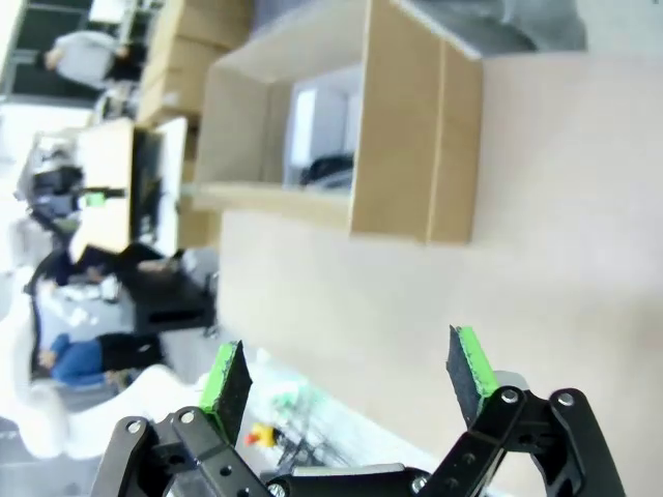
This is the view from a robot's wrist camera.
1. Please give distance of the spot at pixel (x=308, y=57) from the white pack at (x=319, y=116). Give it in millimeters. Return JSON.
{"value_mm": 115}
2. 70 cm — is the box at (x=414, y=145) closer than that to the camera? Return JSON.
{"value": true}
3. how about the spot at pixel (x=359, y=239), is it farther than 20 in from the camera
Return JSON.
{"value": true}
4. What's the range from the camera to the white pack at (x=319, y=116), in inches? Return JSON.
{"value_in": 23.1}
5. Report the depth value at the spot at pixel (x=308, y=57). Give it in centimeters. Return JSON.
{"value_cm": 48.8}
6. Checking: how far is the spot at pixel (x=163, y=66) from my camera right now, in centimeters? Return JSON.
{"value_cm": 225.4}
